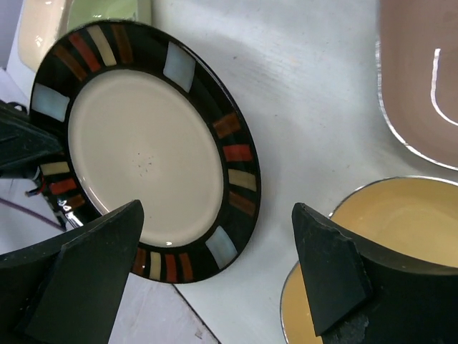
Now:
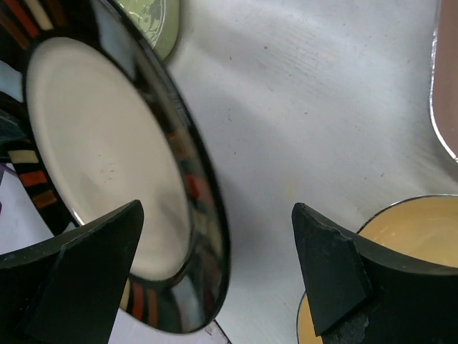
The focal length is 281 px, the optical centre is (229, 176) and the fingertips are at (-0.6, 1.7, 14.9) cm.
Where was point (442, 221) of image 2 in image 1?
[401, 202]
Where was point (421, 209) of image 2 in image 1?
[382, 193]
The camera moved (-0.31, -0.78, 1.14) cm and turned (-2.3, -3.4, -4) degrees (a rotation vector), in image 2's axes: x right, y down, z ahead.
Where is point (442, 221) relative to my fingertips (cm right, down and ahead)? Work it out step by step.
In image 1: (401, 202)
Lens distortion: small
Without the rotation = (401, 202) rotated by (2.3, 3.4, 4) degrees = (422, 204)
Shift in x = 422 - 442 = -20 px
Pixels from centre = 422 - 229 = 193 px
Depth = (focal length * move right - pixels from centre * move ahead) / shift = (281 * (-0.31) - 193 * 1.14) / (-20) = (-87.11 - 220.02) / (-20) = -307.13 / (-20) = 15.4 cm
Right of the camera ~ 11.9 cm
Down from the camera ~ 2.5 cm
From the fingertips = (right, down, depth) - fingertips = (11.9, 2.5, 15.4) - (-0.6, 1.7, 14.9) = (12.5, 0.8, 0.5) cm
Would closing now pinch that exact spot? no
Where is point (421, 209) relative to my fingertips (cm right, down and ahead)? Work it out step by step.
In image 1: (382, 193)
Lens distortion: small
Without the rotation = (382, 193) rotated by (2.3, 3.4, 4) degrees = (403, 194)
Shift in x = 403 - 421 = -18 px
Pixels from centre = 403 - 229 = 174 px
Depth = (focal length * move right - pixels from centre * move ahead) / shift = (281 * (-0.31) - 174 * 1.14) / (-18) = (-87.11 - 198.36) / (-18) = -285.47 / (-18) = 15.9 cm
Right of the camera ~ 11.1 cm
Down from the camera ~ 1.9 cm
From the fingertips = (right, down, depth) - fingertips = (11.1, 1.9, 15.9) - (-0.6, 1.7, 14.9) = (11.7, 0.2, 1.0) cm
Would closing now pinch that exact spot? no
